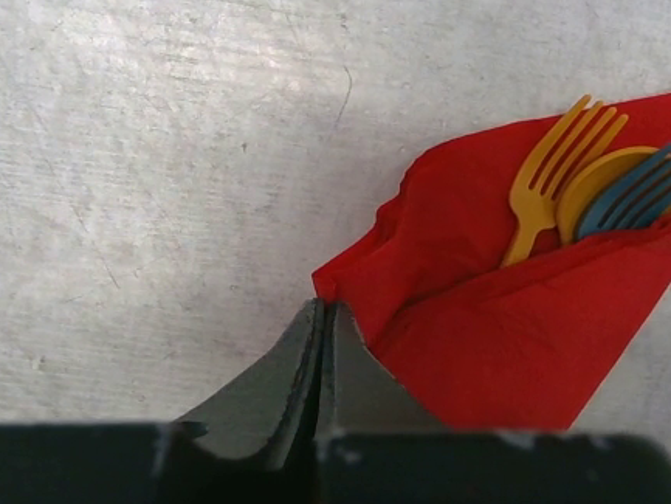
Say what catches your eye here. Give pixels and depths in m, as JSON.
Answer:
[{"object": "blue fork", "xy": [643, 191], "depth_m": 0.202}, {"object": "orange fork", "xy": [550, 182], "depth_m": 0.206}, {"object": "paper napkin", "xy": [527, 327], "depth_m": 0.209}, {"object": "orange spoon", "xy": [605, 176], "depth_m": 0.202}]

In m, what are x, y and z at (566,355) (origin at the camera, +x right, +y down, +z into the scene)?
(0.081, 0.036, 0.212)

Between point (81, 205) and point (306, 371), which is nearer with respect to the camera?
point (306, 371)

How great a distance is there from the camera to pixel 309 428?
0.08 meters

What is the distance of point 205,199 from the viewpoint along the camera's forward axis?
0.21 metres

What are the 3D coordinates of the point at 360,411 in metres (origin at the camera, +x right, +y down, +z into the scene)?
(0.003, 0.021, 0.081)

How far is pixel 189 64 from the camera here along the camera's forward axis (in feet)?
0.66

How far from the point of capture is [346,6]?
0.20 metres

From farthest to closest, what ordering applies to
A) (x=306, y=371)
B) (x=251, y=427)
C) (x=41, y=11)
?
(x=41, y=11)
(x=306, y=371)
(x=251, y=427)

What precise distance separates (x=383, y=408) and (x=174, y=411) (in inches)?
6.44

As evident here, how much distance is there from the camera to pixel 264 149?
8.22 inches

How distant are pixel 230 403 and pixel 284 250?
13.4 cm

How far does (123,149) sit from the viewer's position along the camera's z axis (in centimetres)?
20.6

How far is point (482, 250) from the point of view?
0.692 feet

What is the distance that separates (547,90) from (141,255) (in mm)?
153

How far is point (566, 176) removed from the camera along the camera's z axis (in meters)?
0.21

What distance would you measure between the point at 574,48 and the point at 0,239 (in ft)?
0.68

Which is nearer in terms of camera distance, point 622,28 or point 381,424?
point 381,424
